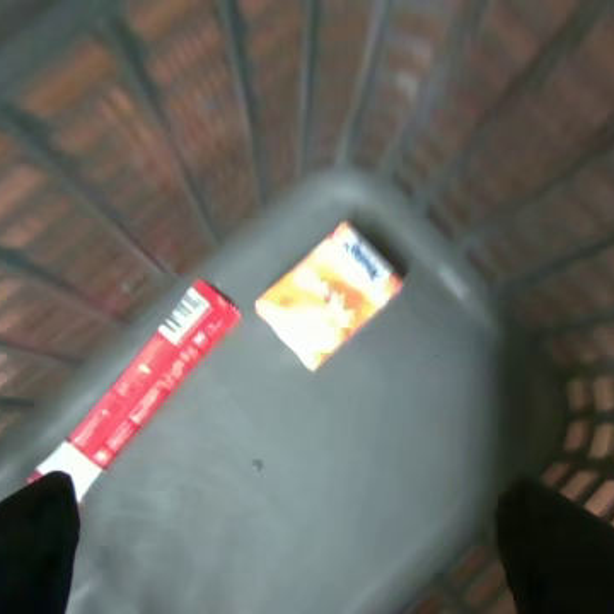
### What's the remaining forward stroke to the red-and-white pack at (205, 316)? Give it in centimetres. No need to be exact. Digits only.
23

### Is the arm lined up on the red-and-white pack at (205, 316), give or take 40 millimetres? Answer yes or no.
no

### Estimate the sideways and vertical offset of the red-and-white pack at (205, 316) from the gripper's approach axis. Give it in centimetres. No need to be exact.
5 left, 8 down

